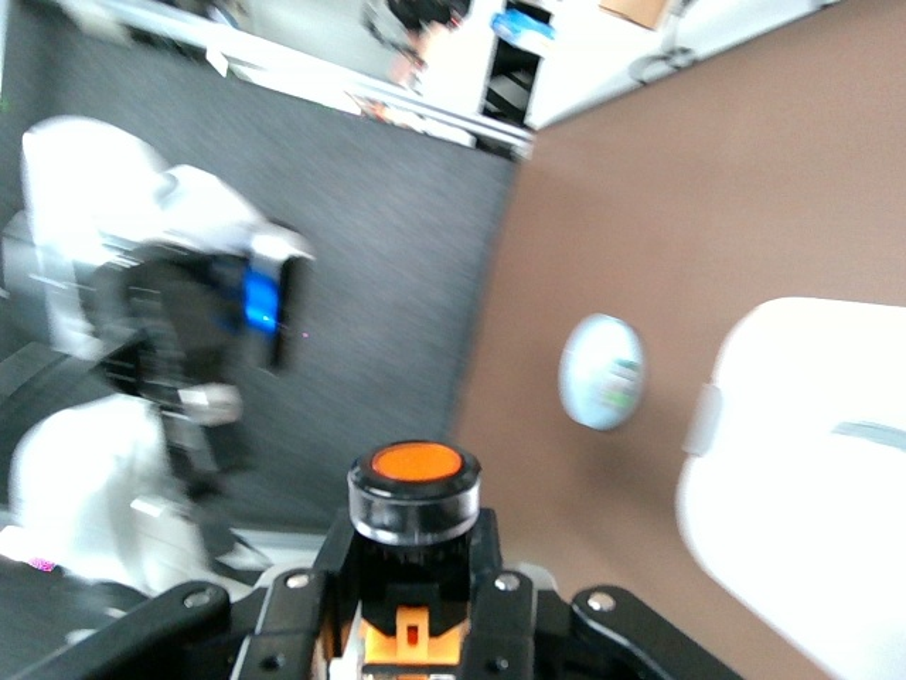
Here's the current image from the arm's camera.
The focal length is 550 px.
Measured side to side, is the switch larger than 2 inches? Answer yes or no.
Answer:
No.
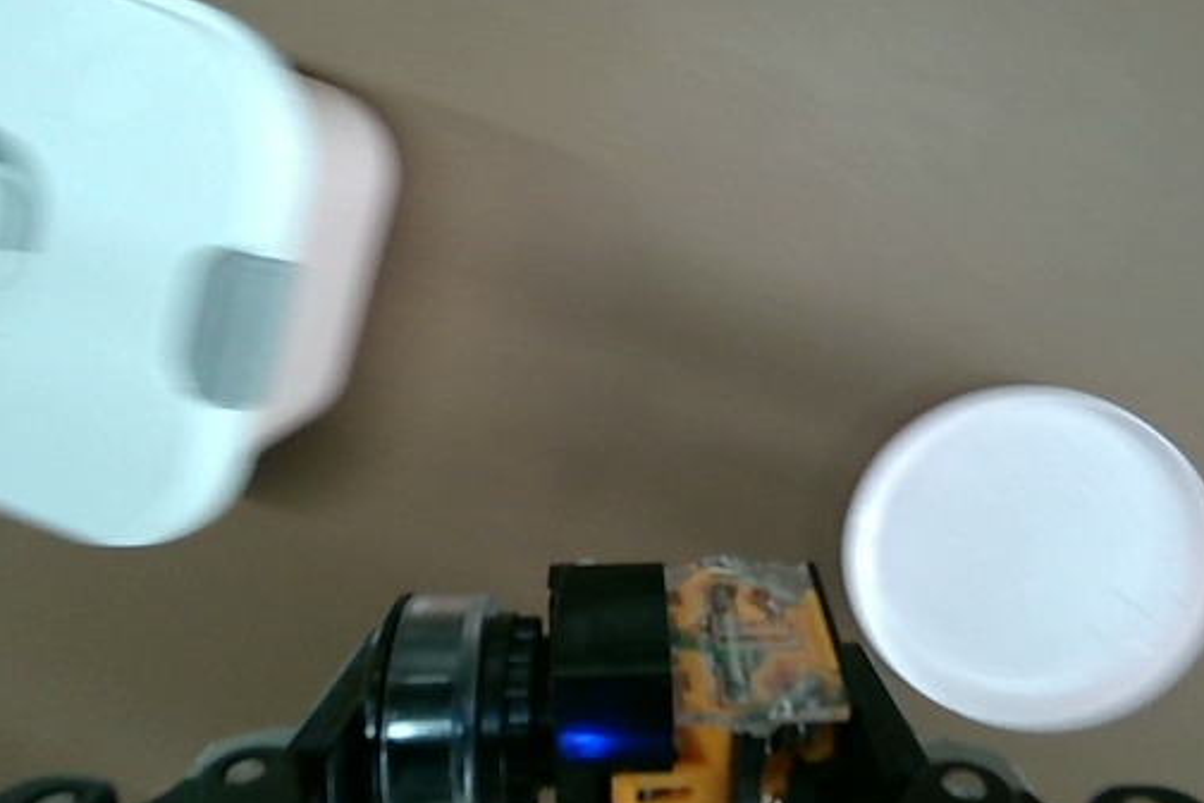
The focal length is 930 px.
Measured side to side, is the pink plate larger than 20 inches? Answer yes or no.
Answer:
No.
